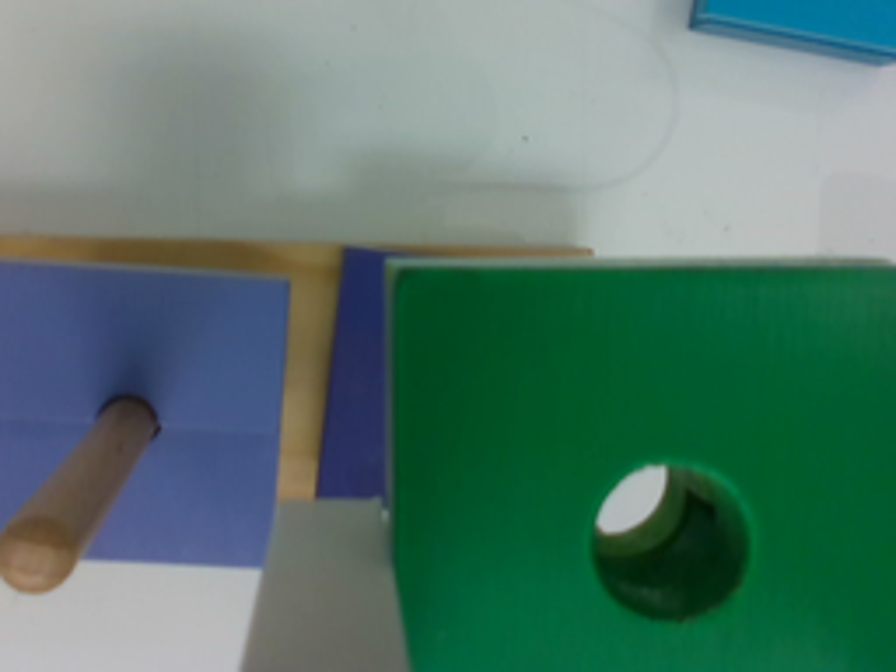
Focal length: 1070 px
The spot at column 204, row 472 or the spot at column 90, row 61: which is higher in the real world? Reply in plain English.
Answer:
The one that's higher is the spot at column 204, row 472.
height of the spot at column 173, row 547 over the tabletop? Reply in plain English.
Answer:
Measured up from the tabletop, the spot at column 173, row 547 is at 3.3 inches.
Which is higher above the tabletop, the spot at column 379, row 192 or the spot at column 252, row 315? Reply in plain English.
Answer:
Of the spot at column 379, row 192 and the spot at column 252, row 315, the spot at column 252, row 315 is higher.
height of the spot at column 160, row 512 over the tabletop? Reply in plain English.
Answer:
The spot at column 160, row 512 is 3.4 inches above the tabletop.
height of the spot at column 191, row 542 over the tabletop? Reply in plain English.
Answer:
Relative to the tabletop, the height of the spot at column 191, row 542 is 3.3 inches.
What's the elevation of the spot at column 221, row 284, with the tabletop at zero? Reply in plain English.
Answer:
The spot at column 221, row 284 is 3.5 inches above the tabletop.
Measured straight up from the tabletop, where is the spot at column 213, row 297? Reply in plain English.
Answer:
The spot at column 213, row 297 is 3.5 inches above the tabletop.
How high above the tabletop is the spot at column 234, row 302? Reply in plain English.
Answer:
Relative to the tabletop, the height of the spot at column 234, row 302 is 3.5 inches.
